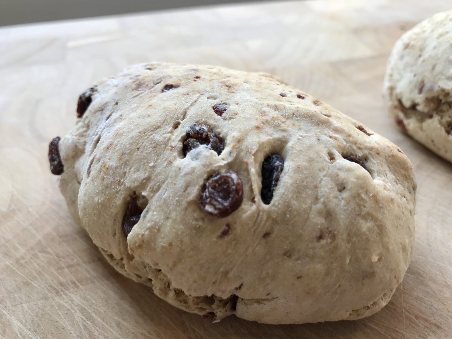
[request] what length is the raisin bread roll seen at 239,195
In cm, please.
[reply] 9.8 cm
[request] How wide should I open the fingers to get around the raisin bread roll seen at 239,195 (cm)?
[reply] 6.5 cm
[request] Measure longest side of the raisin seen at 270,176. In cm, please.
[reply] 1.3 cm
